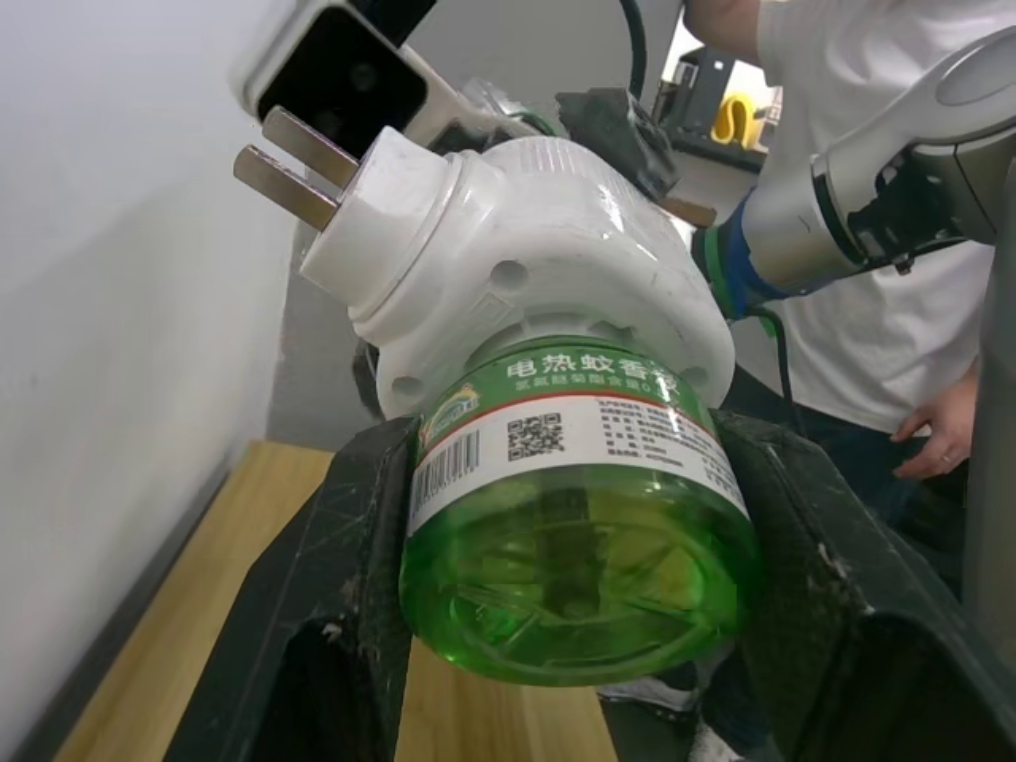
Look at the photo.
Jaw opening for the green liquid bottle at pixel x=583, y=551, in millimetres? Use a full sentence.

Side to side, the width of the green liquid bottle at pixel x=583, y=551 is about 40 mm.

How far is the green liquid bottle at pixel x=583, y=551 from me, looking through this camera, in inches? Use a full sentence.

From the lens, the green liquid bottle at pixel x=583, y=551 is about 2.7 in away.

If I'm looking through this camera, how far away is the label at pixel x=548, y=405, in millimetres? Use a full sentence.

The label at pixel x=548, y=405 is at a depth of 73 mm.

